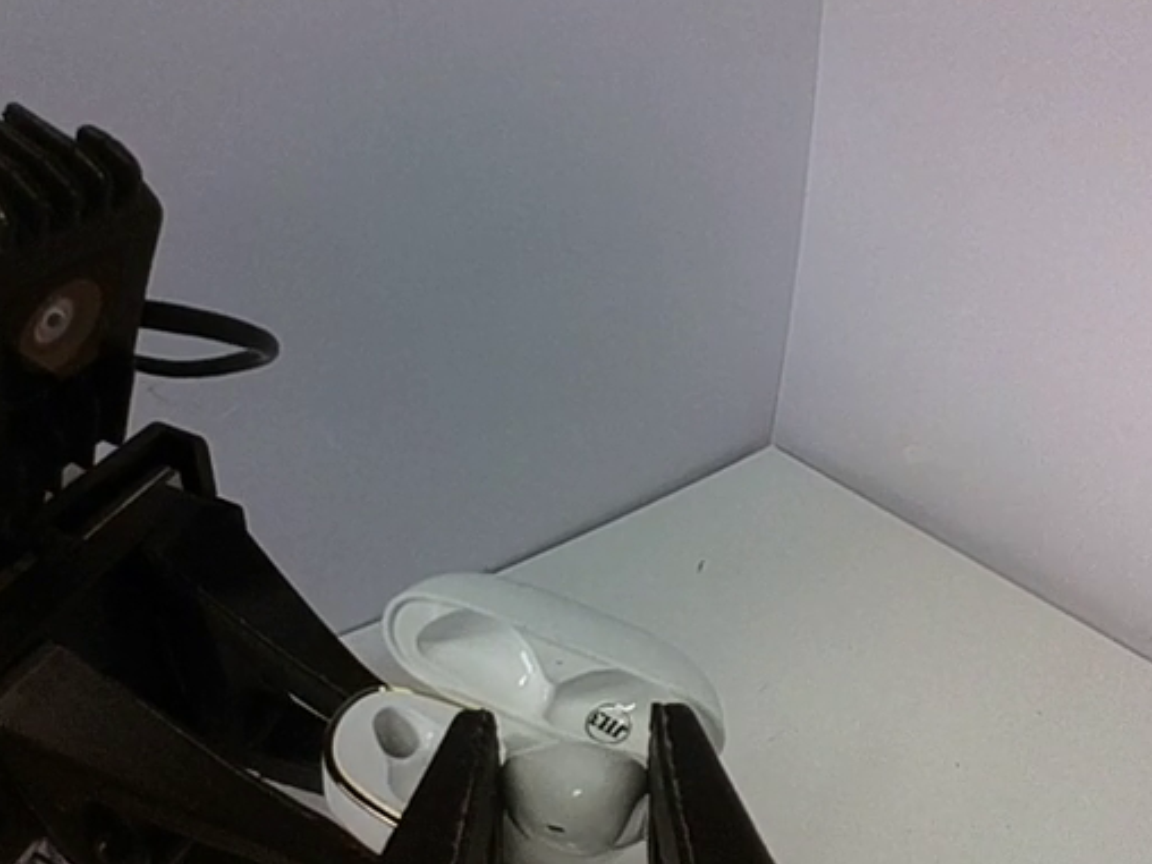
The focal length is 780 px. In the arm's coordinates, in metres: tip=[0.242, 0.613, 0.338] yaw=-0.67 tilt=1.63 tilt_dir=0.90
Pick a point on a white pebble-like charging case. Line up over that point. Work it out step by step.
White pebble-like charging case: pixel (563, 674)
Spot straight below the gripper: (575, 746)
Offset right in the picture ≈ -0.002 m
Offset up in the picture ≈ 0.015 m
Picture right, in the arm's axes = (cos(yaw), sin(yaw)) = (cos(-0.67), sin(-0.67)) = (0.784, -0.621)
Picture up, in the arm's axes = (-sin(yaw), cos(yaw)) = (0.621, 0.784)
Move = offset right × picture right + offset up × picture up = -0.002 × (0.784, -0.621) + 0.015 × (0.621, 0.784) = (0.008, 0.013) m
Target = tip + move = (0.242, 0.613) + (0.008, 0.013) = (0.250, 0.626) m
Distance to move = √(0.008² + 0.013²) = 0.015 m
Lined up already (within 0.02 m)? 0.015 < 0.02, so yes
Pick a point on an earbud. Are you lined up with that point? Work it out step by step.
Earbud: pixel (574, 794)
Spot straight below the gripper: (575, 746)
Offset right in the picture ≈ 0.000 m
Offset up in the picture ≈ -0.006 m
Picture right, in the arm's axes = (cos(yaw), sin(yaw)) = (cos(-0.67), sin(-0.67)) = (0.784, -0.621)
Picture up, in the arm's axes = (-sin(yaw), cos(yaw)) = (0.621, 0.784)
Move = offset right × picture right + offset up × picture up = 0.000 × (0.784, -0.621) + (-0.006) × (0.621, 0.784) = (-0.004, -0.005) m
Target = tip + move = (0.242, 0.613) + (-0.004, -0.005) = (0.238, 0.608) m
Distance to move = √((-0.004)² + (-0.005)²) = 0.006 m
Lined up (within 0.02 m)? 0.006 < 0.02, so yes
